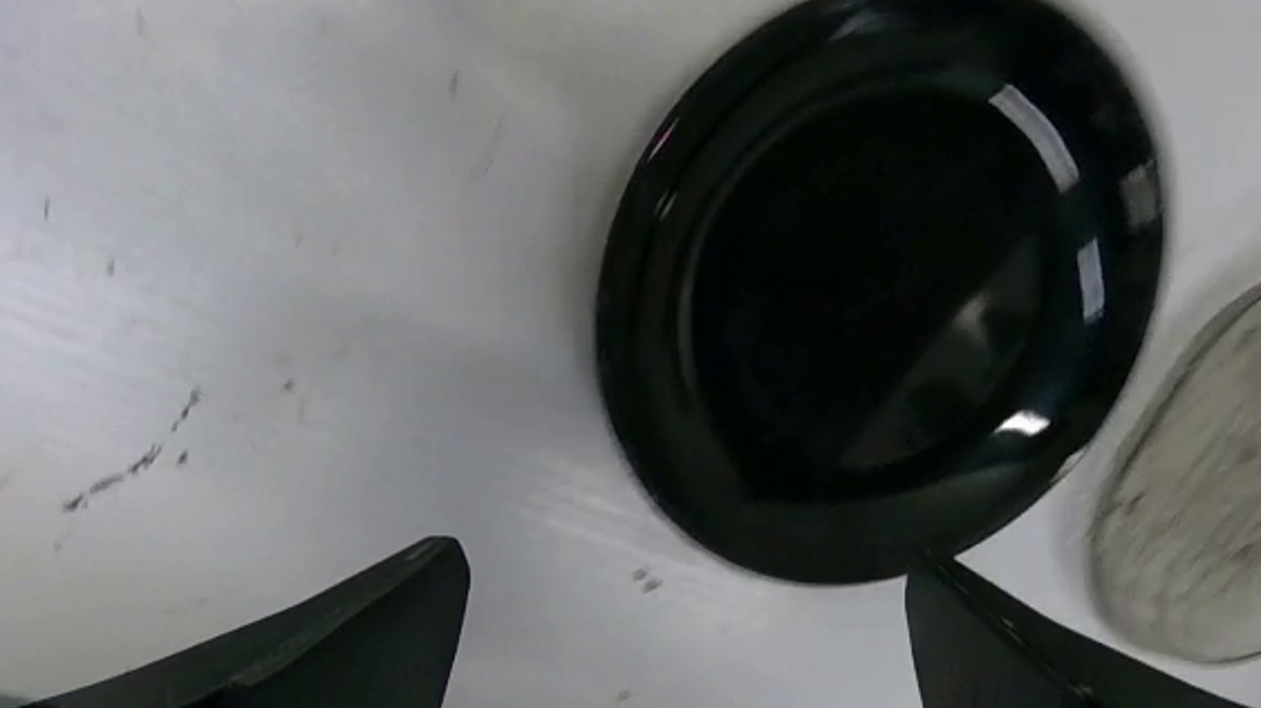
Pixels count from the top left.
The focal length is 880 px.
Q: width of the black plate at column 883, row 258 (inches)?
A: 5.7 in.
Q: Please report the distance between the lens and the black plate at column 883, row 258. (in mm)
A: 213 mm.
